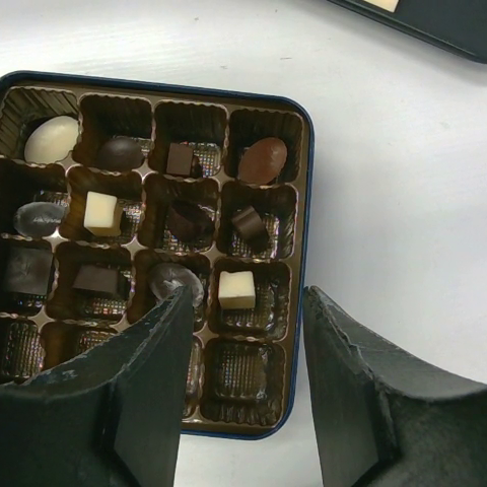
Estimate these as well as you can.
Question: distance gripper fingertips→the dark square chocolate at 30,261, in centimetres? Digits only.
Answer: 16.4

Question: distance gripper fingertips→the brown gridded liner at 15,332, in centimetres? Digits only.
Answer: 17.6

